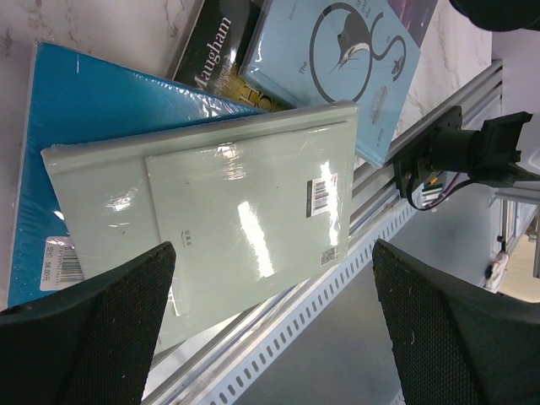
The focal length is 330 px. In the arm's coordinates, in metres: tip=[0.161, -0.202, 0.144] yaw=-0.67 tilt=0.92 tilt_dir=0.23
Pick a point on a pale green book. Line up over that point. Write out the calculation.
Pale green book: pixel (228, 212)
Spot straight below the gripper: (192, 213)
Error right in the picture ~ 0.026 m
Error up in the picture ~ -0.002 m
Picture right, in the arm's axes = (cos(yaw), sin(yaw)) = (cos(-0.67), sin(-0.67)) = (0.784, -0.621)
Picture up, in the arm's axes = (-sin(yaw), cos(yaw)) = (0.621, 0.784)
Move = error right * picture right + error up * picture up = 0.026 * (0.784, -0.621) + (-0.002) * (0.621, 0.784) = (0.019, -0.018) m
Target = tip + move = (0.161, -0.202) + (0.019, -0.018) = (0.180, -0.220) m
Length of the move = sqrt(0.019**2 + (-0.018)**2) = 0.026 m
Lined up already (within 0.02 m)? 0.026 >= 0.02, so no
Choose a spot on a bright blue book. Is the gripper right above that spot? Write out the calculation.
Bright blue book: pixel (101, 100)
Spot straight below the gripper: (192, 213)
Error right in the picture ~ -0.043 m
Error up in the picture ~ 0.068 m
Picture right, in the arm's axes = (cos(yaw), sin(yaw)) = (cos(-0.67), sin(-0.67)) = (0.784, -0.621)
Picture up, in the arm's axes = (-sin(yaw), cos(yaw)) = (0.621, 0.784)
Move = error right * picture right + error up * picture up = -0.043 * (0.784, -0.621) + 0.068 * (0.621, 0.784) = (0.009, 0.080) m
Target = tip + move = (0.161, -0.202) + (0.009, 0.080) = (0.170, -0.122) m
Length of the move = sqrt(0.009**2 + 0.080**2) = 0.081 m
Lined up (within 0.02 m)? 0.081 >= 0.02, so no
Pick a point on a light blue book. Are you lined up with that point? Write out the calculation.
Light blue book: pixel (346, 59)
Spot straight below the gripper: (192, 213)
Error right in the picture ~ 0.175 m
Error up in the picture ~ 0.118 m
Picture right, in the arm's axes = (cos(yaw), sin(yaw)) = (cos(-0.67), sin(-0.67)) = (0.784, -0.621)
Picture up, in the arm's axes = (-sin(yaw), cos(yaw)) = (0.621, 0.784)
Move = error right * picture right + error up * picture up = 0.175 * (0.784, -0.621) + 0.118 * (0.621, 0.784) = (0.210, -0.016) m
Target = tip + move = (0.161, -0.202) + (0.210, -0.016) = (0.371, -0.218) m
Length of the move = sqrt(0.210**2 + (-0.016)**2) = 0.211 m
Lined up (within 0.02 m)? 0.211 >= 0.02, so no
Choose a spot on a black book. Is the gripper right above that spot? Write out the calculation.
Black book: pixel (215, 51)
Spot straight below the gripper: (192, 213)
Error right in the picture ~ 0.042 m
Error up in the picture ~ 0.110 m
Picture right, in the arm's axes = (cos(yaw), sin(yaw)) = (cos(-0.67), sin(-0.67)) = (0.784, -0.621)
Picture up, in the arm's axes = (-sin(yaw), cos(yaw)) = (0.621, 0.784)
Move = error right * picture right + error up * picture up = 0.042 * (0.784, -0.621) + 0.110 * (0.621, 0.784) = (0.101, 0.060) m
Target = tip + move = (0.161, -0.202) + (0.101, 0.060) = (0.262, -0.142) m
Length of the move = sqrt(0.101**2 + 0.060**2) = 0.117 m
Lined up (within 0.02 m)? 0.117 >= 0.02, so no
